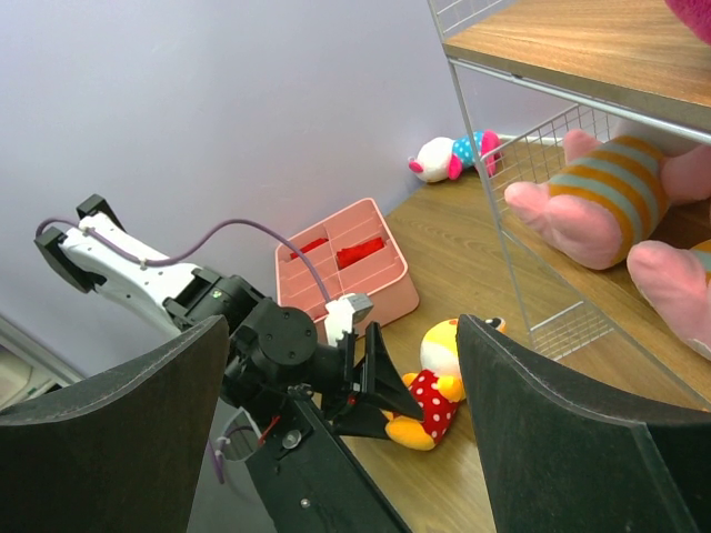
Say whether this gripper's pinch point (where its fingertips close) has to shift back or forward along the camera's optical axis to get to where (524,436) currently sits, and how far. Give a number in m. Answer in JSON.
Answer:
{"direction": "back", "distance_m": 0.060}

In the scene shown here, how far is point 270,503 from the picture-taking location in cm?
58.8

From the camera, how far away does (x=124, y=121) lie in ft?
2.38

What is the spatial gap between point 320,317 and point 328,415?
27.7 cm

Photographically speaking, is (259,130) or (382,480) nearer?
(382,480)

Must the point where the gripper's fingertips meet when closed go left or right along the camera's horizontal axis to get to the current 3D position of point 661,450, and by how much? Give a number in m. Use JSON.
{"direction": "right", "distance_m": 0.041}

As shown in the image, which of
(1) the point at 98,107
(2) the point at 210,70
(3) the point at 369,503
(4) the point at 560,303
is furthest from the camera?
(2) the point at 210,70

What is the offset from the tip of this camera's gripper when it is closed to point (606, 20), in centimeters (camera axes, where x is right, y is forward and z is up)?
(13.4, 7.4, 14.8)

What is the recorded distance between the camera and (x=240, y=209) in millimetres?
874

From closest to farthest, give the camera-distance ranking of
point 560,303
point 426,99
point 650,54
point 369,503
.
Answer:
point 650,54 < point 369,503 < point 560,303 < point 426,99

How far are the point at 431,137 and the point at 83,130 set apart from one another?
0.72 metres

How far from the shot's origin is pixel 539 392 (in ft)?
0.27

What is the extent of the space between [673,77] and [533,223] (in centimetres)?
17.8

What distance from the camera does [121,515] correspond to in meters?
0.08

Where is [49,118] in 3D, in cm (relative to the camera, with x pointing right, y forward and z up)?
(-48.3, 67.3, 23.6)

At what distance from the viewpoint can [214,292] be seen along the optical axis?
46.4 centimetres

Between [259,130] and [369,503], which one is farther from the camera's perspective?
[259,130]

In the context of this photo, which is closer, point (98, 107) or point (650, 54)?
point (650, 54)

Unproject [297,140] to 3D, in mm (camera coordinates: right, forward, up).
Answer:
(-125, 888, 262)

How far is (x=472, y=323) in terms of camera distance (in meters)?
0.13

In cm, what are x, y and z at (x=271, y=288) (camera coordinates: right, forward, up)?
(-19.3, 97.0, -4.3)

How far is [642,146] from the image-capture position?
293 mm

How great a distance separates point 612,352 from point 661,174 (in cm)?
30.7

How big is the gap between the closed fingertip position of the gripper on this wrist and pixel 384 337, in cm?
58.4

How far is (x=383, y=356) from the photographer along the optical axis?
1.662 feet

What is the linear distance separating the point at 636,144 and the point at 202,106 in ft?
2.32

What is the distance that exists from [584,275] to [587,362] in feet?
0.85
